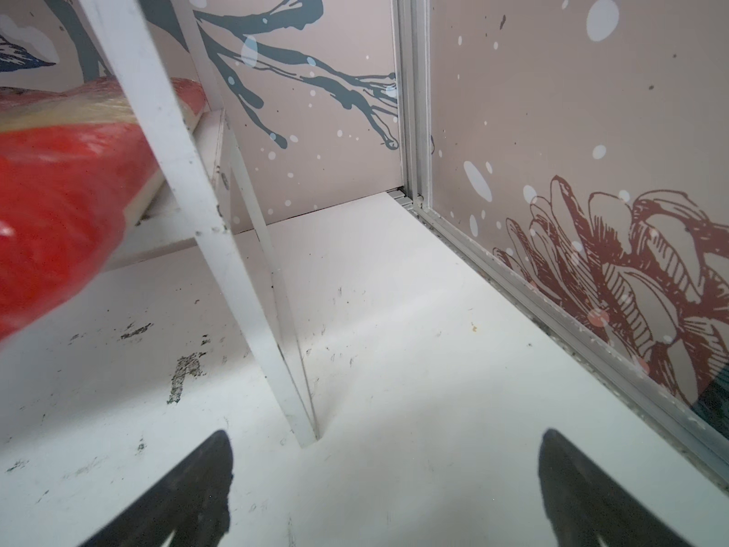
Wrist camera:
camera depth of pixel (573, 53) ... 22.4 centimeters.
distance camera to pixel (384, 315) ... 28.6 centimeters.
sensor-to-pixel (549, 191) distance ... 28.5 centimeters.
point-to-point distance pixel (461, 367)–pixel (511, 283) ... 18.3 centimeters.
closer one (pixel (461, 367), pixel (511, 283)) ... Pixel (461, 367).
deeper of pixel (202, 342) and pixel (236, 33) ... Pixel (236, 33).
